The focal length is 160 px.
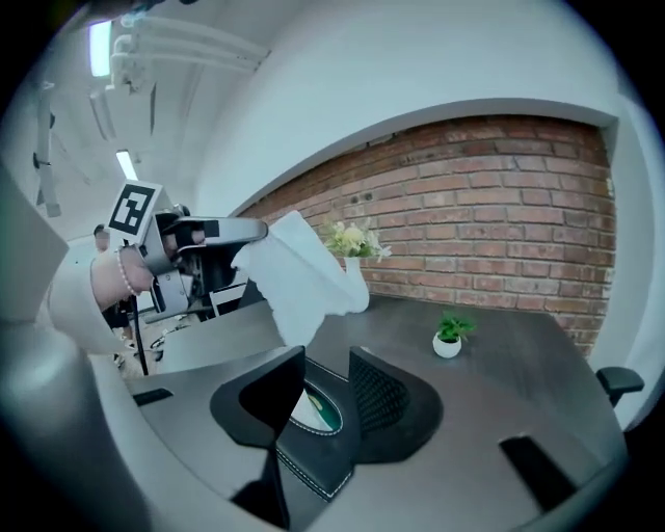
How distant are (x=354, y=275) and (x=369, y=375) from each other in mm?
484

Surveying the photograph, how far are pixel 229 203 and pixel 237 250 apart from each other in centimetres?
166.8

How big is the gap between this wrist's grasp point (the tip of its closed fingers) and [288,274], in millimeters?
98

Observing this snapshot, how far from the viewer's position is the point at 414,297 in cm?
61.4

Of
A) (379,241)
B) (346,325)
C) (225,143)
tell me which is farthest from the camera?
(225,143)

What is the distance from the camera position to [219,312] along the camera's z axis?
47.61 inches

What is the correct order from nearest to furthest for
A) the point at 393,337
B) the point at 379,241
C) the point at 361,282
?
the point at 393,337
the point at 361,282
the point at 379,241

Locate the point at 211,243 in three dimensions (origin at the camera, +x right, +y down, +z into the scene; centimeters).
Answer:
(-12.9, -2.8, 14.5)

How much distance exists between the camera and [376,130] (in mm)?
467

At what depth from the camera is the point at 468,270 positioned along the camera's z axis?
1.515ft

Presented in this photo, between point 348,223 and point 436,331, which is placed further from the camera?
point 348,223

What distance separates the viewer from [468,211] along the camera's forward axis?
1.391ft

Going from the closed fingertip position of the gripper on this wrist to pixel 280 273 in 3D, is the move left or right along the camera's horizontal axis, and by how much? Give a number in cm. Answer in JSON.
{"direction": "left", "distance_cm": 5.2}

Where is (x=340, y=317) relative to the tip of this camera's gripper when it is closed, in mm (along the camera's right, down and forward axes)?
(43, 119, 443)

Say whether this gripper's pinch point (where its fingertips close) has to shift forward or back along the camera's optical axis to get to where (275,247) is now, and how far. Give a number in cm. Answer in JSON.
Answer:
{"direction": "forward", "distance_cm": 7.6}

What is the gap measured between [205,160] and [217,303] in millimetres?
2750

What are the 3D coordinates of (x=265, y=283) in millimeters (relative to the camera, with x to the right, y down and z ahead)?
(-77, 16, 179)

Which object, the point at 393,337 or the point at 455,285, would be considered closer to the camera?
the point at 393,337

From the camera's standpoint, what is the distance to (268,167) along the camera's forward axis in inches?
34.17

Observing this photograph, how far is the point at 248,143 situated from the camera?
3.214 feet

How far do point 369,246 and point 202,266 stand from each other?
449 millimetres

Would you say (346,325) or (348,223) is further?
(348,223)

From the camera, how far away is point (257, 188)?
39.19 inches

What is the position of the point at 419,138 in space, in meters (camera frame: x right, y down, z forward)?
(0.346, -0.510, 0.455)

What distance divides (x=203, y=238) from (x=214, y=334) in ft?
1.691

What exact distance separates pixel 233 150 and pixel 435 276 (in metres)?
1.937

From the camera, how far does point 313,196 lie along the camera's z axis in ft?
2.807
